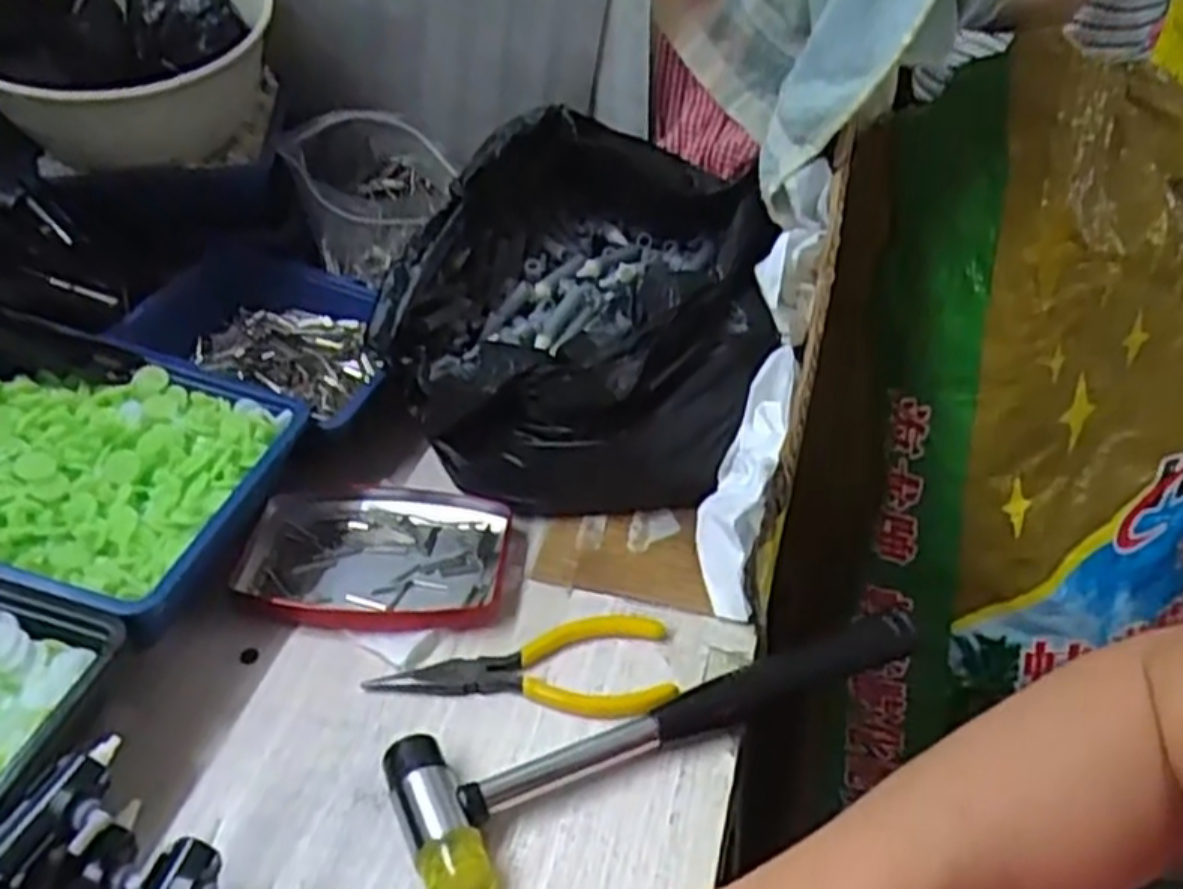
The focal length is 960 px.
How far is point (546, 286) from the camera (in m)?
0.455
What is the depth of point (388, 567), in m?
0.452
